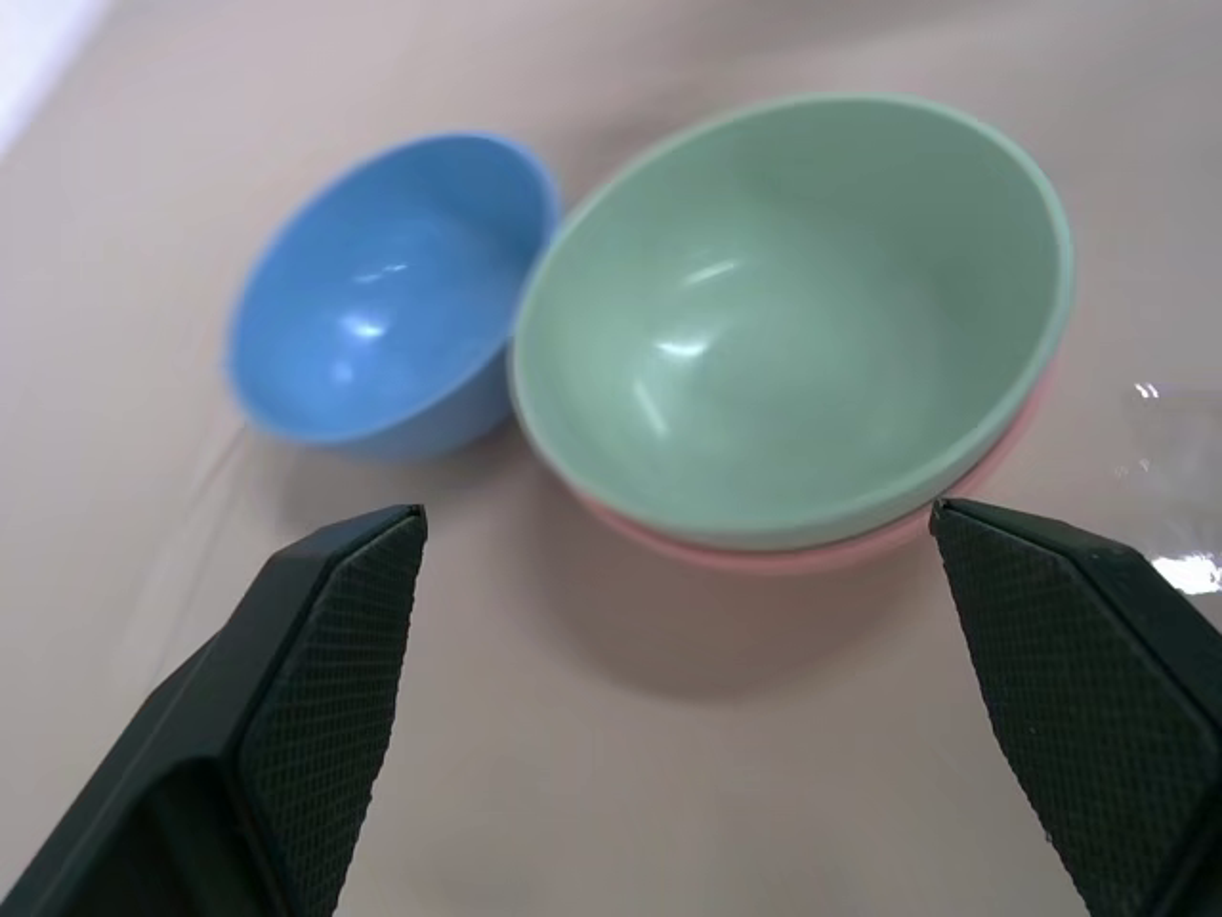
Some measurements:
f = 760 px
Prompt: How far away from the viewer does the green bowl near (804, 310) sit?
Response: Close to 10.0 in.

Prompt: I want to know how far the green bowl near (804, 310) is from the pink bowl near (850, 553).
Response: I'd say 4.0 in.

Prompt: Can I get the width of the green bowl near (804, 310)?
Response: Around 5.5 in across.

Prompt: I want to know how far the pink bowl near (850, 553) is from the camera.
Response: Looks like 7.2 in.

